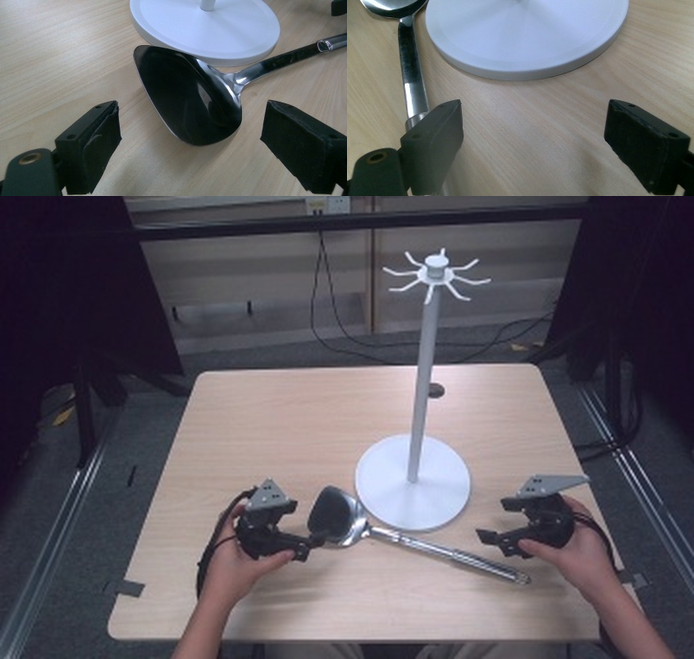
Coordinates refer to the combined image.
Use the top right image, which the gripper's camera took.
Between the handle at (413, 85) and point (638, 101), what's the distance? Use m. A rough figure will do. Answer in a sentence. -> The distance from the handle at (413, 85) to point (638, 101) is 0.17 meters.
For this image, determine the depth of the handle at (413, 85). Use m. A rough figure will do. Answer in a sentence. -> Measured from the camera, the handle at (413, 85) is 0.15 meters away.
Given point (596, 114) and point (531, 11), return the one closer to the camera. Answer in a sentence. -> Between point (596, 114) and point (531, 11), the lens is nearest to point (596, 114).
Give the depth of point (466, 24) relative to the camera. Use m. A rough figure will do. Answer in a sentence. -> In this image, the depth of point (466, 24) is roughly 0.18 meters.
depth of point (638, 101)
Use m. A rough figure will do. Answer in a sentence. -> The estimated depth of point (638, 101) from the camera is 0.14 meters.
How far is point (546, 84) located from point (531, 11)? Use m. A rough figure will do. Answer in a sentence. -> Going straight from point (546, 84) to point (531, 11) covers 0.08 meters.
